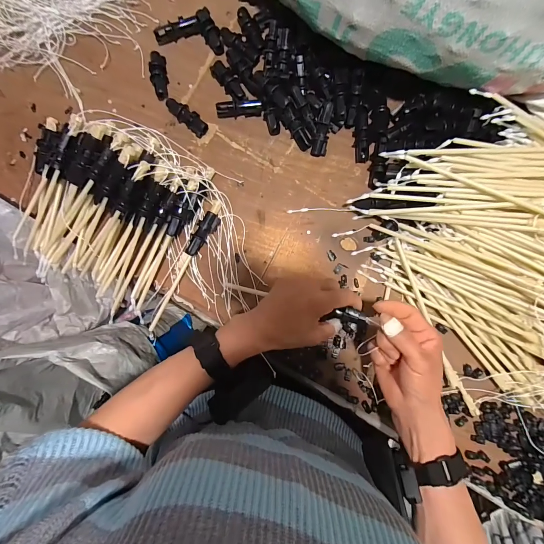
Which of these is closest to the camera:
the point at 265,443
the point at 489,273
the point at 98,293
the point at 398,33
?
the point at 265,443

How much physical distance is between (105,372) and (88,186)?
382 millimetres

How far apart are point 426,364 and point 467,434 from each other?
0.628 ft

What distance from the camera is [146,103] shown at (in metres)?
0.460

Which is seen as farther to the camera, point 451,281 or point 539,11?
point 451,281

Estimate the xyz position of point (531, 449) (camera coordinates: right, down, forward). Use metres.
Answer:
(0.327, 0.223, 0.377)

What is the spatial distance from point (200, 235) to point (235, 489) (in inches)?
11.71

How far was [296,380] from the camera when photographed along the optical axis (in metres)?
0.400

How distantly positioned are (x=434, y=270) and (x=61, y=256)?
516 mm

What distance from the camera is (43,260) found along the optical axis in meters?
0.418

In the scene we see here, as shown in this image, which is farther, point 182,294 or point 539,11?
point 182,294

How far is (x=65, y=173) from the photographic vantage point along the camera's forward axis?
15.82 inches

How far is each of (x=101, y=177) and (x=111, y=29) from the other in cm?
27.5

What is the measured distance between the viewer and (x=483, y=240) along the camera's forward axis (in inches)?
14.62

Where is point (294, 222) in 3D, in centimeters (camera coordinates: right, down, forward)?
(3.2, -7.2, 43.5)

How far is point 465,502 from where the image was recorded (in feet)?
0.963

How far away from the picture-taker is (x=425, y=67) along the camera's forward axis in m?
0.355

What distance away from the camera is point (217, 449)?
234mm

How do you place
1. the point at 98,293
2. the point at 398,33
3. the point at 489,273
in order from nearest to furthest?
1. the point at 398,33
2. the point at 489,273
3. the point at 98,293

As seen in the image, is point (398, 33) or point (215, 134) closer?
point (398, 33)

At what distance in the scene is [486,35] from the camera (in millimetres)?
299

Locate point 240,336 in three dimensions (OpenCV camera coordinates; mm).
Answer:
(-33, 67, 312)

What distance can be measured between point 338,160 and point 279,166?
3.40 inches
